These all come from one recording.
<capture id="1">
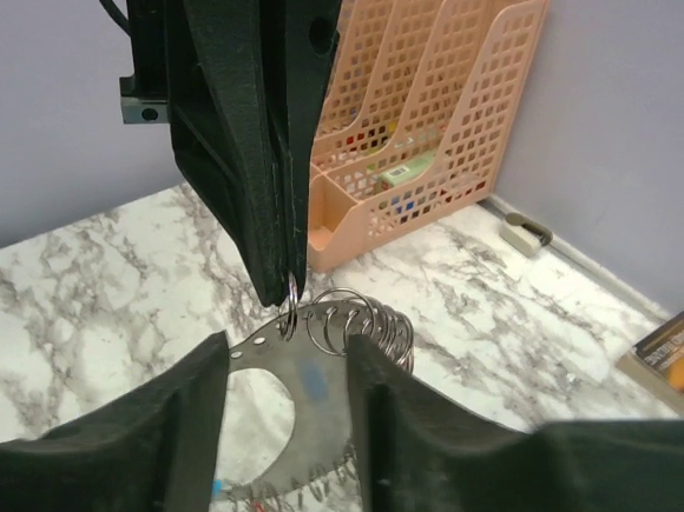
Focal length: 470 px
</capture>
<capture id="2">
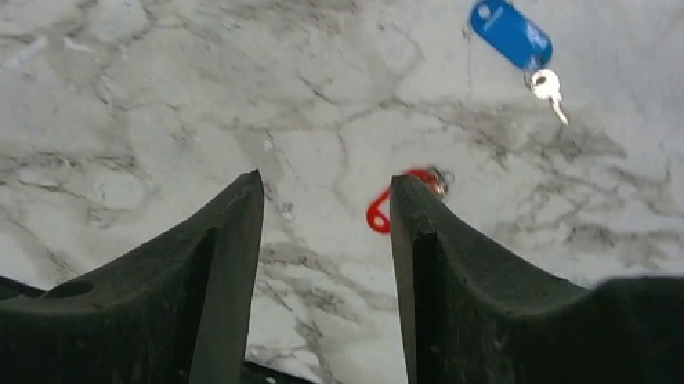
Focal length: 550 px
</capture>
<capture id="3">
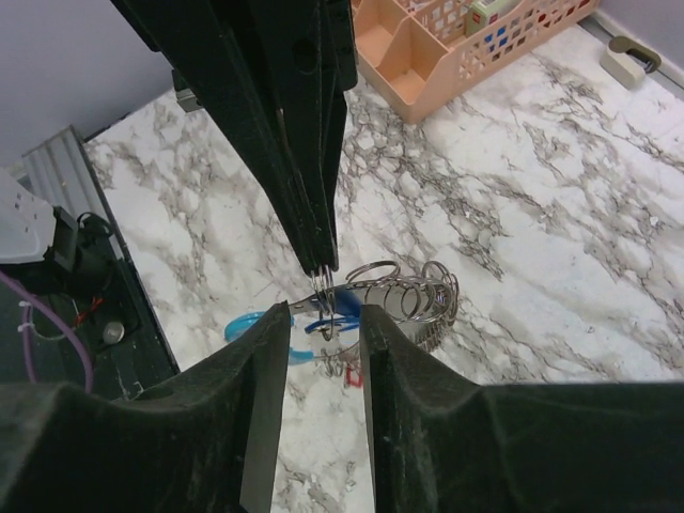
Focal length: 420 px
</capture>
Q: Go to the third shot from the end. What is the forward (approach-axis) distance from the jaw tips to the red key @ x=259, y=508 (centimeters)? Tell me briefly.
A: The red key @ x=259, y=508 is 2.7 centimeters ahead.
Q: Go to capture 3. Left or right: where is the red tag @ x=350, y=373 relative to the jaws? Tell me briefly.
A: Easy: right.
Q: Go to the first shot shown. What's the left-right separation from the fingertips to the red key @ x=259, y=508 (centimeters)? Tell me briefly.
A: Roughly 3.6 centimeters left.
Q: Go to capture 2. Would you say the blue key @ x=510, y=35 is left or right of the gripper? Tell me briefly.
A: Pretty sure it's right.
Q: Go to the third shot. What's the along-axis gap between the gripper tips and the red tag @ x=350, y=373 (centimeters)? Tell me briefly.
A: It's 12.0 centimeters.
